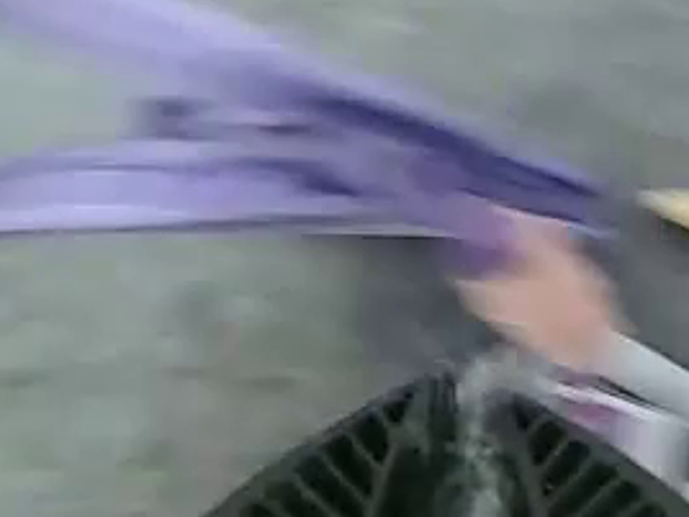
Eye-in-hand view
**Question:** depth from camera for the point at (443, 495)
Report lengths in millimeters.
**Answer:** Roughly 123 mm.

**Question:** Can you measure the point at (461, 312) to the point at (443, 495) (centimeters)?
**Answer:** 20.1 cm or so.

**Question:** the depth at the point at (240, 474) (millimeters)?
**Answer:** I'd say 319 mm.

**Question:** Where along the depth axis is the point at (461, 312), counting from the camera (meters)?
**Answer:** About 0.323 m from the camera.

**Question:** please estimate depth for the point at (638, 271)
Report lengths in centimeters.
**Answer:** About 31.3 cm from the camera.

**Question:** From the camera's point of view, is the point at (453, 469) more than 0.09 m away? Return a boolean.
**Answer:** true

